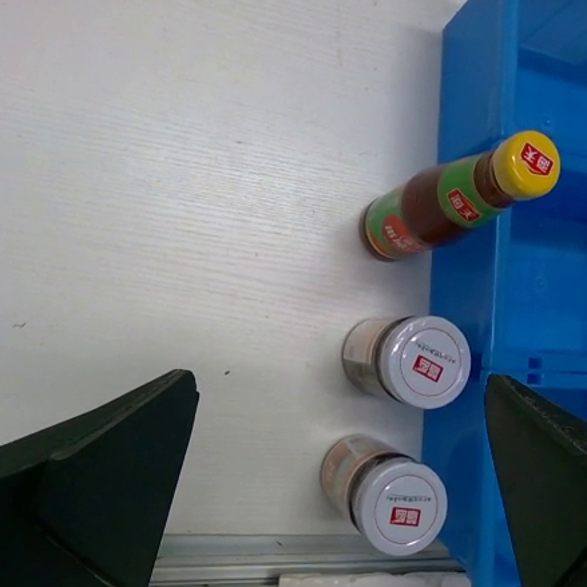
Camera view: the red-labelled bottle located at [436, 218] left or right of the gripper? right
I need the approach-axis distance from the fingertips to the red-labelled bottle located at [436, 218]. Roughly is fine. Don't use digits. seventeen centimetres
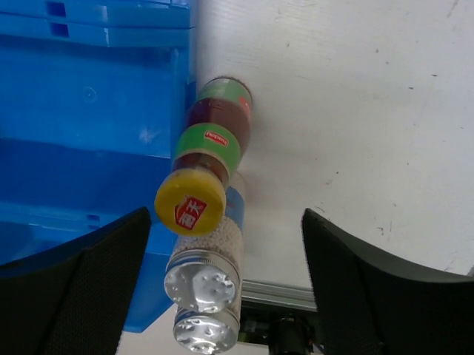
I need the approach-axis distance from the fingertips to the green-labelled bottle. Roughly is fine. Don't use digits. three centimetres
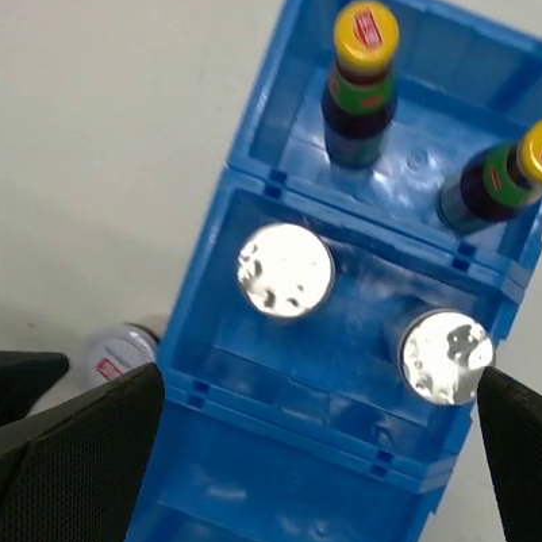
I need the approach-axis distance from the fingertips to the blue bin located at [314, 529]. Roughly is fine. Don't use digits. seven centimetres
